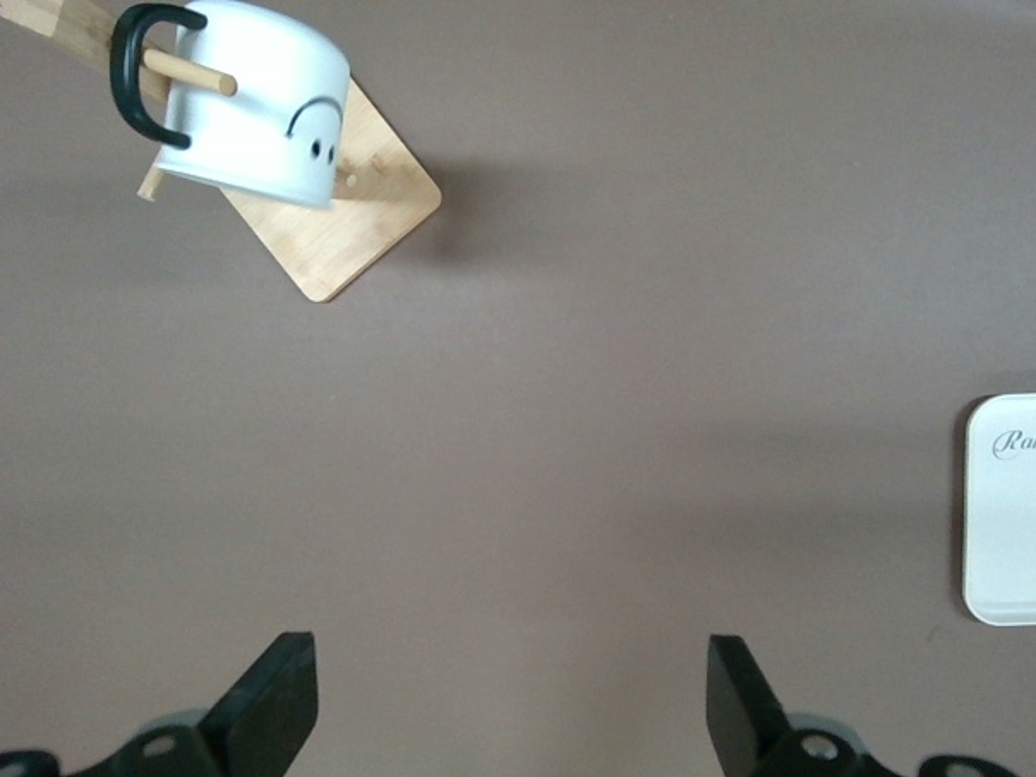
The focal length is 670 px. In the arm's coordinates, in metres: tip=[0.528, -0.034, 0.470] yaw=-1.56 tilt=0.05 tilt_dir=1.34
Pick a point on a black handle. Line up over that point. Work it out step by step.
Black handle: at (131, 35)
Going straight down, the gripper lands at: (569, 446)
Error right in the image ≈ -0.187 m
Error up in the image ≈ 0.228 m
Image right, in the arm's axes = (cos(yaw), sin(yaw)) = (cos(-1.56), sin(-1.56)) = (0.011, -1.000)
Image up, in the arm's axes = (-sin(yaw), cos(yaw)) = (1.000, 0.011)
Move = error right * image right + error up * image up = -0.187 * (0.011, -1.000) + 0.228 * (1.000, 0.011) = (0.226, 0.190) m
New position = tip + move = (0.528, -0.034) + (0.226, 0.190) = (0.754, 0.156) m
Distance to move = sqrt(0.226^2 + 0.190^2) = 0.295 m
Lined up before the move (within 0.02 m)? 0.295 >= 0.02, so no
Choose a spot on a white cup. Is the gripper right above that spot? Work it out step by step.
White cup: at (265, 141)
Going straight down, the gripper lands at: (569, 446)
Error right in the image ≈ -0.143 m
Error up in the image ≈ 0.191 m
Image right, in the arm's axes = (cos(yaw), sin(yaw)) = (cos(-1.56), sin(-1.56)) = (0.011, -1.000)
Image up, in the arm's axes = (-sin(yaw), cos(yaw)) = (1.000, 0.011)
Move = error right * image right + error up * image up = -0.143 * (0.011, -1.000) + 0.191 * (1.000, 0.011) = (0.189, 0.145) m
New position = tip + move = (0.528, -0.034) + (0.189, 0.145) = (0.717, 0.111) m
Distance to move = sqrt(0.189^2 + 0.145^2) = 0.238 m
Lined up (within 0.02 m)? 0.238 >= 0.02, so no
